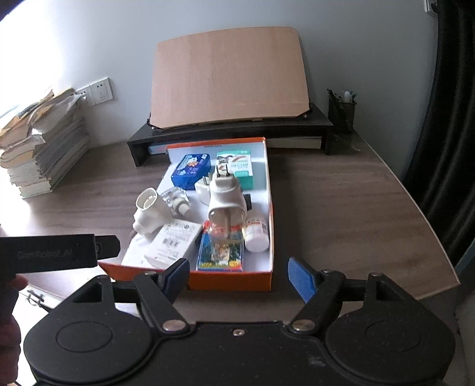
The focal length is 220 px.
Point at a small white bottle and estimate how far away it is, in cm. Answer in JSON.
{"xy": [254, 229], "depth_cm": 28.8}
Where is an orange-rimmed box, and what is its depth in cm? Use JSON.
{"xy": [256, 276], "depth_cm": 22.8}
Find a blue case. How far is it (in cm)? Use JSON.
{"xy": [193, 166], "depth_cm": 42.2}
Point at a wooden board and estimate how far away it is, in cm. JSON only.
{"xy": [221, 75], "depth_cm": 46.6}
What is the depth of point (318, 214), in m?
0.347
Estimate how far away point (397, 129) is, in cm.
61.5
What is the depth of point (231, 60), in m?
0.457
